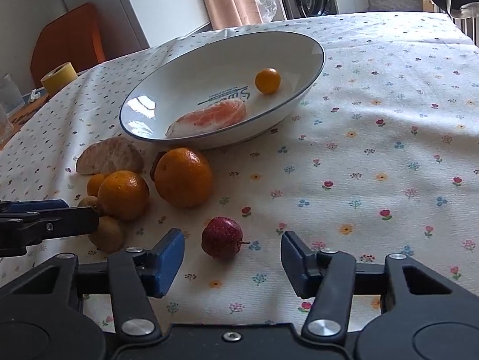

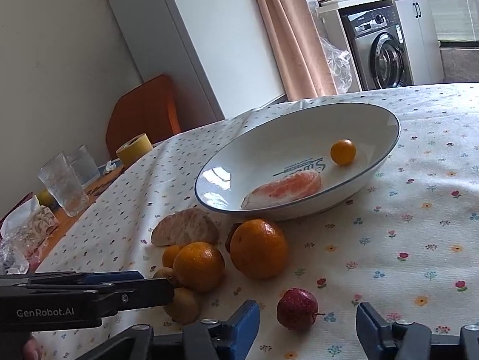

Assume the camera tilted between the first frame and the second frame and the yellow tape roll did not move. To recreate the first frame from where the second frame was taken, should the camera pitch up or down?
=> Down
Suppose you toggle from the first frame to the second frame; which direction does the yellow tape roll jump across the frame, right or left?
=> Right
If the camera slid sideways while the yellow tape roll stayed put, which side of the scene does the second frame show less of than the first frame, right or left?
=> Right
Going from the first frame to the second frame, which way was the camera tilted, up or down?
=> Up
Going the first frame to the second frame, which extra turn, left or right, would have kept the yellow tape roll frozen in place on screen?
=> Right
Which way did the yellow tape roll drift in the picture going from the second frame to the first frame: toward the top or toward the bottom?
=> Toward the top
